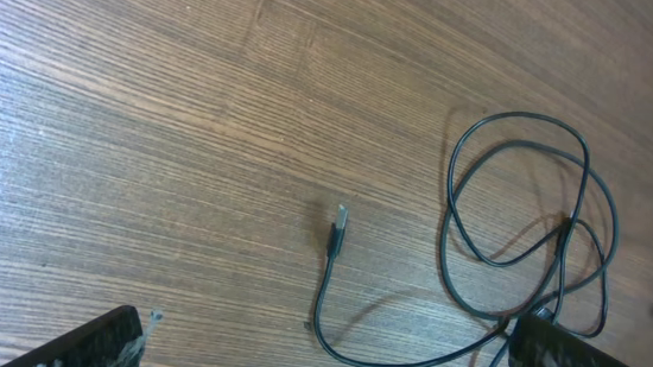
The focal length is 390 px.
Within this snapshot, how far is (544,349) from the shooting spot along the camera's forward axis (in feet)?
0.263

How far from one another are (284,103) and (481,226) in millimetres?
175

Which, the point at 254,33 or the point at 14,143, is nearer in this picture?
the point at 14,143

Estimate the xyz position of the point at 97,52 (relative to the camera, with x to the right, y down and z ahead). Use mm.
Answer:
(-120, -69, 205)

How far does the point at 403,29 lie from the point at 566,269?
0.800 feet

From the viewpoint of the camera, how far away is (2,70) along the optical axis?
0.617 ft

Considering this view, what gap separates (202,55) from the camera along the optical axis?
226 mm

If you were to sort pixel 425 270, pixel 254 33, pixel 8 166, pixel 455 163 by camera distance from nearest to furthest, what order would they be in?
pixel 8 166 < pixel 254 33 < pixel 425 270 < pixel 455 163

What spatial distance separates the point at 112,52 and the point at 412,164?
0.196 m

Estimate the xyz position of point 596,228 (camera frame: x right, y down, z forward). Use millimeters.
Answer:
(247, 41, 345)

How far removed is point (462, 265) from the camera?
282 mm

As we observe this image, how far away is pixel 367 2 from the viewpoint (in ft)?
0.899

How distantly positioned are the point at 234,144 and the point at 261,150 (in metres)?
0.016

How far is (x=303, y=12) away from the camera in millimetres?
254

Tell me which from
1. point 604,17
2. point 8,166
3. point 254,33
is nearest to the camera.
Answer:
point 8,166

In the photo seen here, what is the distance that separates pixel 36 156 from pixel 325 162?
154 mm

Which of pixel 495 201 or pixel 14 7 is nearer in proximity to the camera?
pixel 14 7

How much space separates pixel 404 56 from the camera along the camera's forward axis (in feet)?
0.922

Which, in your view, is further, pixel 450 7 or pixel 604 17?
pixel 604 17

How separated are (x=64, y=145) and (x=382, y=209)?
0.610 ft

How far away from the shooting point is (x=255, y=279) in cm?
22.3

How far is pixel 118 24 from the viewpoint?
0.689 ft

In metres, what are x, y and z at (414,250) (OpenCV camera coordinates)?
(0.062, 0.047, 0.267)
